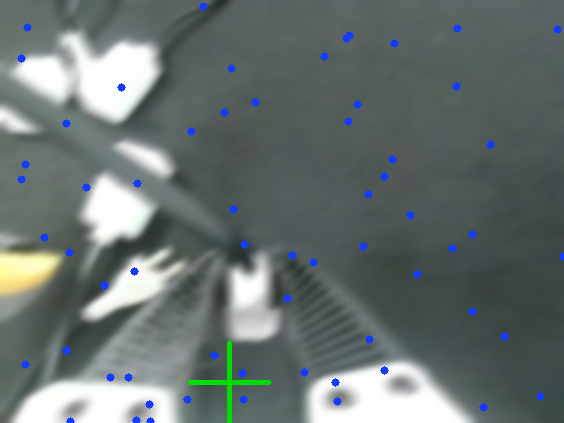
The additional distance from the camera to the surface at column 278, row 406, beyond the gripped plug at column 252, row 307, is 62 millimetres.
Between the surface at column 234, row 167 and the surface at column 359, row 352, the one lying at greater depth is the surface at column 234, row 167.
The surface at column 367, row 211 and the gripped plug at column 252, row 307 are 115 millimetres apart.
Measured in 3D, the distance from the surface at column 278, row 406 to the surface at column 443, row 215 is 126 millimetres.
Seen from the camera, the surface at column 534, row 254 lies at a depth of 201 millimetres.
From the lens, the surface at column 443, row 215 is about 212 millimetres away.
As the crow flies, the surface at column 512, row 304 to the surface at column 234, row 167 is 158 millimetres.
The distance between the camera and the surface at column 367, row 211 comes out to 216 millimetres.
